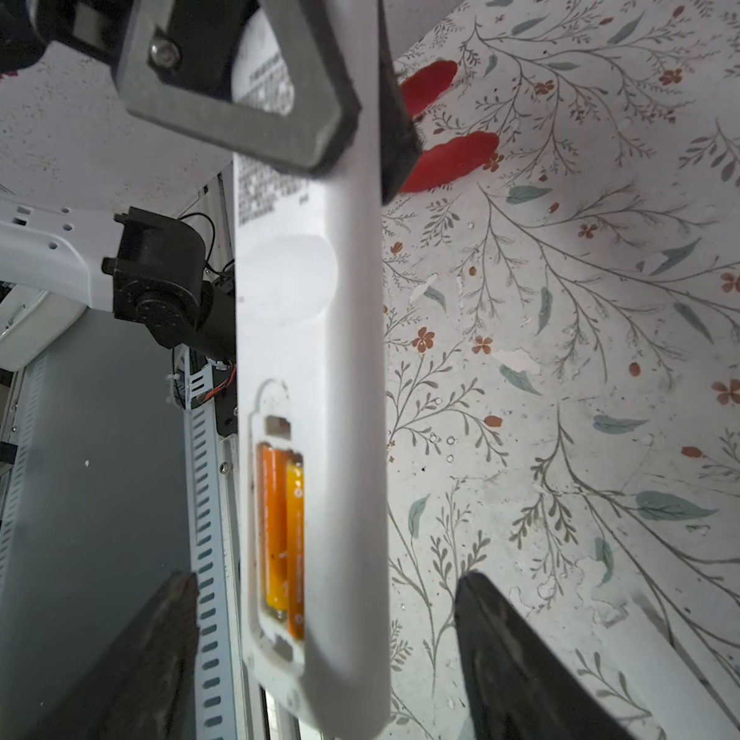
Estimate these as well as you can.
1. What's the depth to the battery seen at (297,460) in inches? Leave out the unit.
4.1
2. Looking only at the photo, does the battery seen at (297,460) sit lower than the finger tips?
no
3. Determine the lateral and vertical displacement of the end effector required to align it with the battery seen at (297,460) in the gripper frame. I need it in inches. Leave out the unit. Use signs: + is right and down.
-0.3, -0.7
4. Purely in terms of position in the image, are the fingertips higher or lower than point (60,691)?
higher
